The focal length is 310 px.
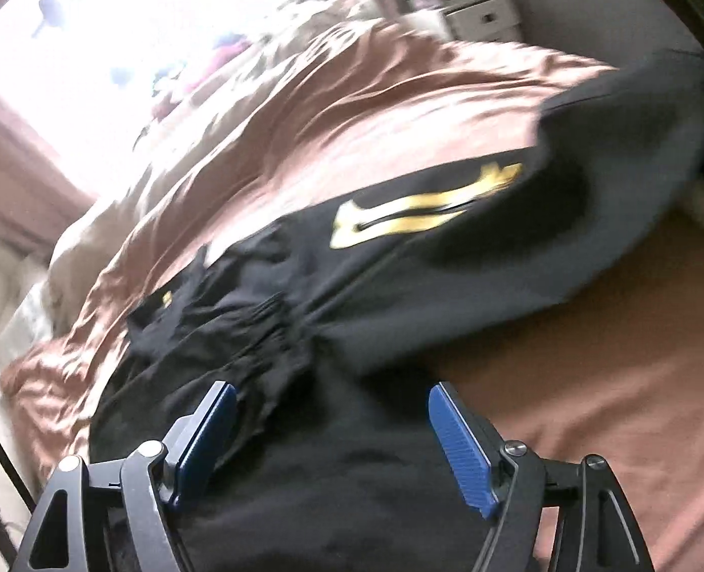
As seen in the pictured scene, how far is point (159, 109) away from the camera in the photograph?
4.357 ft

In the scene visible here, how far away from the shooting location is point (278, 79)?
0.693m

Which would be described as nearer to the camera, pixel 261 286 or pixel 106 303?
pixel 261 286

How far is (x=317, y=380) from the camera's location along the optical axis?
228 millimetres

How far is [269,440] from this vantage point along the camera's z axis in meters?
0.213

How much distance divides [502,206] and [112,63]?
193.9cm

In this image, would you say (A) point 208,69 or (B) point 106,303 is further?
(A) point 208,69

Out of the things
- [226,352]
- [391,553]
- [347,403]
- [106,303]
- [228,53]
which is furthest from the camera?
[228,53]

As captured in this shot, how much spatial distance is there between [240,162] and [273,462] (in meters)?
0.556

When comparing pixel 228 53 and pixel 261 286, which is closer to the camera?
pixel 261 286

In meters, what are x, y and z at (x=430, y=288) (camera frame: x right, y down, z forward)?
(0.054, 0.002, 0.216)

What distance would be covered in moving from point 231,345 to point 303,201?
0.211m

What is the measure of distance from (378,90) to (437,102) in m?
0.150

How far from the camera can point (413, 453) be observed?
0.544ft

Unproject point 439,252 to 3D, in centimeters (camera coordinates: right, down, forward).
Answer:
(6.2, -2.4, 22.4)

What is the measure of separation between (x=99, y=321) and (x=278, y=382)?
691 mm

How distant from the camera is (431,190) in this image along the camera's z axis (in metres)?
0.282

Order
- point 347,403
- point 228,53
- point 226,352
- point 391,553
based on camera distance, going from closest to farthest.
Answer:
point 391,553 → point 347,403 → point 226,352 → point 228,53

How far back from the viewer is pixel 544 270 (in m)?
0.178

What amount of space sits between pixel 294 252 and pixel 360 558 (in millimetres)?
287

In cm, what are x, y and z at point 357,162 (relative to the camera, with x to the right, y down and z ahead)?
(0.8, -16.0, 39.8)

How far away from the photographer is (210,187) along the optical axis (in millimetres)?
592

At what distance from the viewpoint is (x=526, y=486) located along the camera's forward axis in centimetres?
5.5
